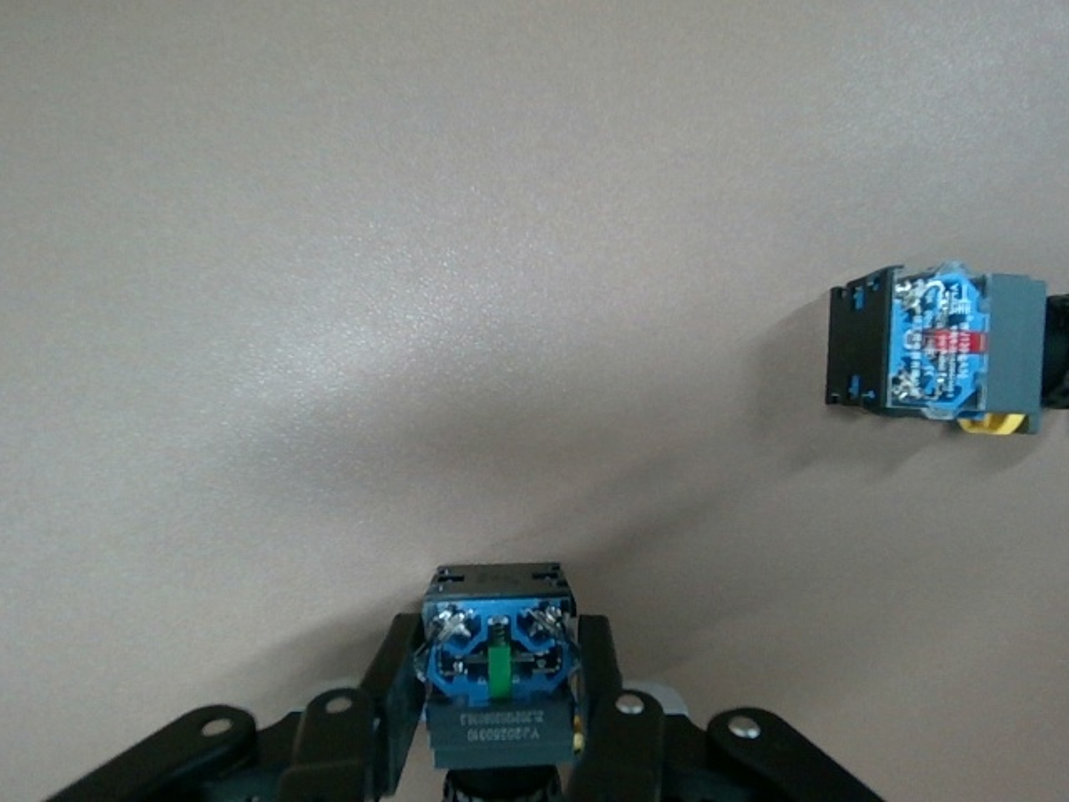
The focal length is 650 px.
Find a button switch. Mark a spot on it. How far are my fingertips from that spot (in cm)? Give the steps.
Where the fingertips would meet: at (499, 653), depth ≈ 16.4 cm
Button switch: at (500, 670), depth ≈ 14.0 cm
Forward = object depth − fingertip depth = 14.0 − 16.4 = -2.4 cm
Right of the fingertips ≈ 0.2 cm
Down from the fingertips ≈ -0.5 cm
Straight-line distance = √(forward² + right² + down²) = √((-2.4)² + 0.2² + (-0.5)²) = 2.5 cm
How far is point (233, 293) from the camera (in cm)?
16.0
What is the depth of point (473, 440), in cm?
16.6
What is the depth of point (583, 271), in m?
0.167
